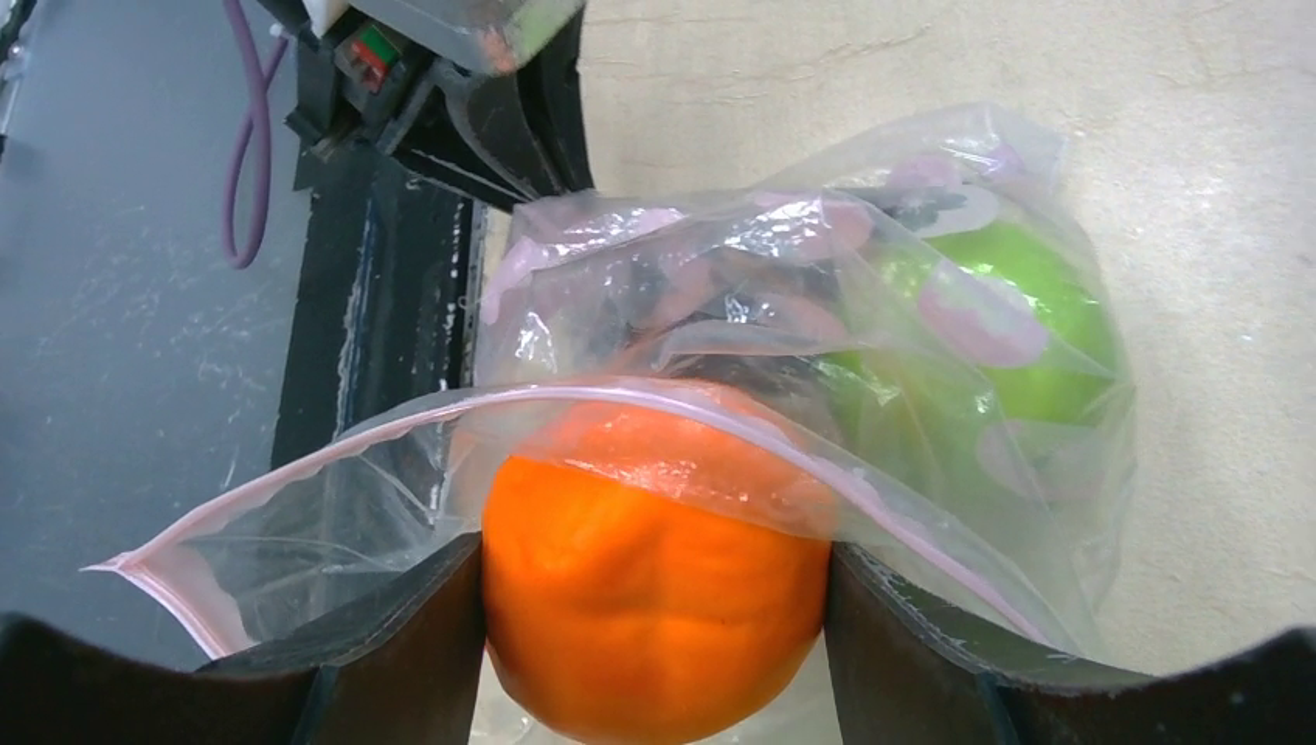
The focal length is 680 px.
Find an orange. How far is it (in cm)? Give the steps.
Pixel: (655, 598)
Opposite edges: (483, 574), (826, 574)
Apparent size = 826 - 483 = 343 px
True size ~ 6.4 cm
Depth = focal length * true size / apparent size = 680 * 6.4 / 343 = 12.7 cm
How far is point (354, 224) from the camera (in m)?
0.37
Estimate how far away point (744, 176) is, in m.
0.29
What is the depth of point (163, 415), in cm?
40.1
